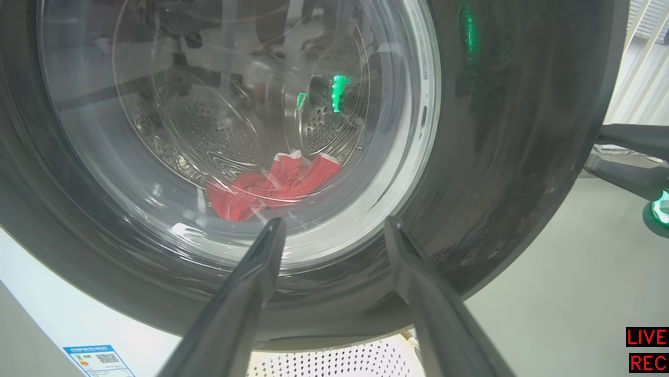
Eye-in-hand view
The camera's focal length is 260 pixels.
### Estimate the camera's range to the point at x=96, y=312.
In camera coordinates, the point at x=96, y=312 has a depth of 30.8 cm.

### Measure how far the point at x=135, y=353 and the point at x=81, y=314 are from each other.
A string stretched from the point at x=135, y=353 to the point at x=81, y=314 would measure 10.8 cm.

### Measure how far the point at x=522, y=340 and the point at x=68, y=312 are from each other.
The vector from the point at x=522, y=340 to the point at x=68, y=312 has a length of 79.3 cm.

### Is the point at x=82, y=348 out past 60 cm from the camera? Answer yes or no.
no

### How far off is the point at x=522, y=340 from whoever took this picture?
From the lens, the point at x=522, y=340 is about 52.5 cm away.

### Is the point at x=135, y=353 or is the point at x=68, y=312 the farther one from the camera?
Comparing the point at x=68, y=312 and the point at x=135, y=353, the more distant object is the point at x=135, y=353.

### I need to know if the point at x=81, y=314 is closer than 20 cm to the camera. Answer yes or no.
no

